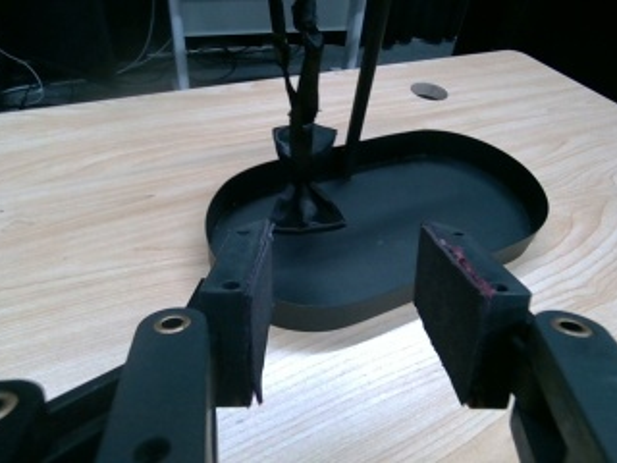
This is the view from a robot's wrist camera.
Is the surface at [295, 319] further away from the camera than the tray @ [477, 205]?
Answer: No.
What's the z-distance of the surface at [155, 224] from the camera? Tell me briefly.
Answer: About 33.2 cm.
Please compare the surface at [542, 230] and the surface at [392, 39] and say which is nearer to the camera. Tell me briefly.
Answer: Going with the surface at [542, 230].
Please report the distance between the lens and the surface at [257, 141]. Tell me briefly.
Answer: About 42.8 cm.
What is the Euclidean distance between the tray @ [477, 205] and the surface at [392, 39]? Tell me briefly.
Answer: Just about 214.2 cm.
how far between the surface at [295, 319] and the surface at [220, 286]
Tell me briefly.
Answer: Approximately 19.9 cm.
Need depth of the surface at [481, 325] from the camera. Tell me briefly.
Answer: Around 7.3 cm.
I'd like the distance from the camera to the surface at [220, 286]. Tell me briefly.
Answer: That's 7.5 cm.
